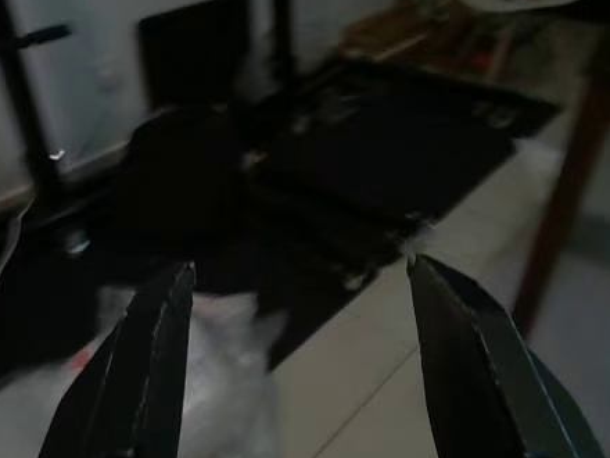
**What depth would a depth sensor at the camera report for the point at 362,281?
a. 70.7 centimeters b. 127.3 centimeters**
b. 127.3 centimeters

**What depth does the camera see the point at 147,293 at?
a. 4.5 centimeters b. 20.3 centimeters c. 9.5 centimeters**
c. 9.5 centimeters

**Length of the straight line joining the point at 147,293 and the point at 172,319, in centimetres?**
0.6 centimeters

